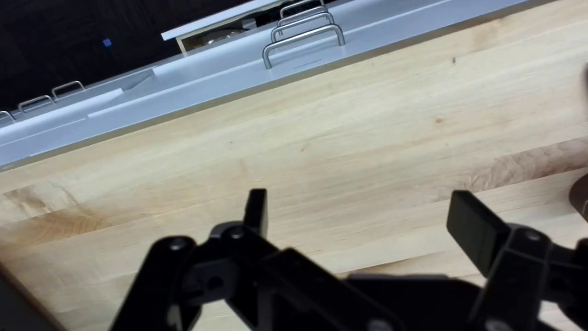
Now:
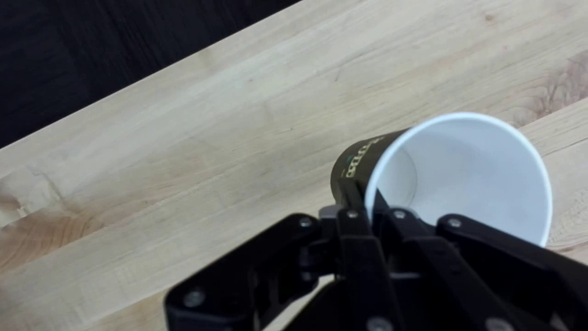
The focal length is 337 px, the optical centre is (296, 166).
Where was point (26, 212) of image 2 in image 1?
[50, 210]
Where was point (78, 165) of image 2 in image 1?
[89, 184]
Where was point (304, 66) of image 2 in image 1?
[277, 137]
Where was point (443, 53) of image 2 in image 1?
[394, 142]
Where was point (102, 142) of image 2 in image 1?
[107, 171]
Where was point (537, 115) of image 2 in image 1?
hidden
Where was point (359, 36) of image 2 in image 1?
[326, 120]
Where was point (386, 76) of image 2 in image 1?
[344, 153]
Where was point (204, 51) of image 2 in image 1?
[192, 115]
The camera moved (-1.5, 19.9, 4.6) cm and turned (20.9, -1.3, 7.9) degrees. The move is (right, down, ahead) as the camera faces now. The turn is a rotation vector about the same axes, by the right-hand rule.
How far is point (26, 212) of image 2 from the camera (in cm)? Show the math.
Same point in image 1: (50, 210)
Lens distortion: small
Corrected for the turn = (50, 210) rotated by (-20.9, 1.3, -7.9) degrees = (45, 385)
Shift in y = 385 - 212 = 173 px
Pixels from centre = 385 - 166 = 219 px
Depth = (focal length · move down - pixels from centre · move ahead) / shift = (337 · 19.9 - 219 · 4.6) / 173 = (6706.3 - 1007.4) / 173 = 5698.9 / 173 = 32.9 cm
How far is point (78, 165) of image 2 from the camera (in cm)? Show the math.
Same point in image 1: (89, 184)
Lens distortion: small
Corrected for the turn = (89, 184) rotated by (-20.9, 1.3, -7.9) degrees = (91, 346)
Shift in y = 346 - 165 = 181 px
Pixels from centre = 346 - 166 = 180 px
Depth = (focal length · move down - pixels from centre · move ahead) / shift = (337 · 19.9 - 180 · 4.6) / 181 = (6706.3 - 828) / 181 = 5878.3 / 181 = 32.5 cm
